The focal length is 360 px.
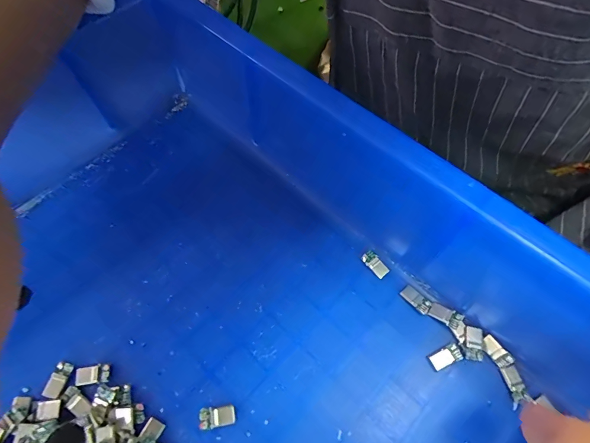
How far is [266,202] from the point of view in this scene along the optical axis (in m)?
0.22

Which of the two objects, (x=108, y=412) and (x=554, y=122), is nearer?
(x=108, y=412)

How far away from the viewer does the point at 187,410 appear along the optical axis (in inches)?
6.46

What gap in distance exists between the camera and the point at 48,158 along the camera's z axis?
8.21 inches

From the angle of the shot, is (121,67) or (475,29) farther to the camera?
(121,67)

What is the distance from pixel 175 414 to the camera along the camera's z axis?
16.3 centimetres

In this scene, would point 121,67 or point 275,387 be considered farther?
point 121,67

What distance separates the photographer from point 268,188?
0.22m

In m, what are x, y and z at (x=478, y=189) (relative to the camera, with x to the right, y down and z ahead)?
(0.071, -0.012, 0.138)

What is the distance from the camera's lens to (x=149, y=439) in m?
0.15

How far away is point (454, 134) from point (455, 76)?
49 millimetres

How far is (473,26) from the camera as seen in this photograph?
157 millimetres

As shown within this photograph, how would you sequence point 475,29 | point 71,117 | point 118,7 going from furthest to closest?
point 71,117, point 118,7, point 475,29

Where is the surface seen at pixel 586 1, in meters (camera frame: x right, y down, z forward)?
(0.101, -0.077, 0.125)

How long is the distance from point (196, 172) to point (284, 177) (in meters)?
0.06

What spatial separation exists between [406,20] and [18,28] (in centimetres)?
16.5

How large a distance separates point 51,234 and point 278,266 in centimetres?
13.1

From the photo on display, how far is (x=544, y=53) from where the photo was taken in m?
0.15

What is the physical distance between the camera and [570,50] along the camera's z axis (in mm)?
141

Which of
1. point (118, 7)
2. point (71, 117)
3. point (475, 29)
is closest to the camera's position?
point (475, 29)

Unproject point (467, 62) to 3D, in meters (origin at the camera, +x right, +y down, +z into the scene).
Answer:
(0.085, -0.078, 0.177)

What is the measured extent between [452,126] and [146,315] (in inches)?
8.28
